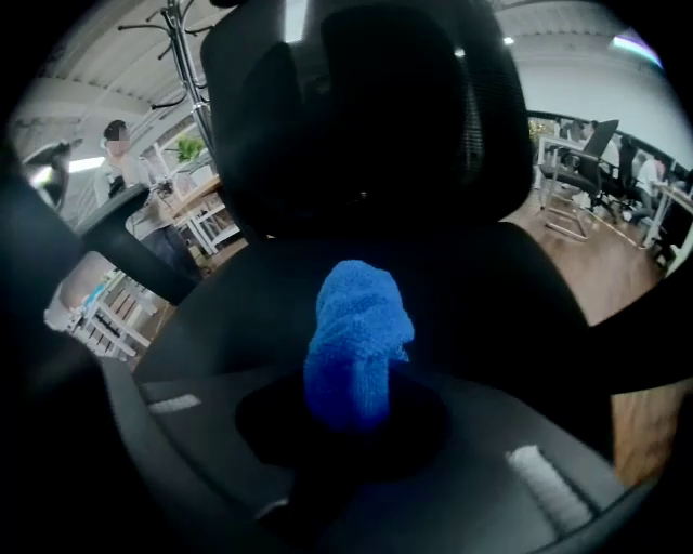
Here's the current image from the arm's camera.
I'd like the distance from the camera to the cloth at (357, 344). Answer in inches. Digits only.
2.7
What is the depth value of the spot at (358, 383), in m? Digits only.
0.066
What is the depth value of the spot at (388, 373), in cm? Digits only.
7.4
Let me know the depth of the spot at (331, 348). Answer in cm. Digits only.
7.1
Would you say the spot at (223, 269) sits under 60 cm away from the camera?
Yep
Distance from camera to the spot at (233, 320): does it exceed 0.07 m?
Yep
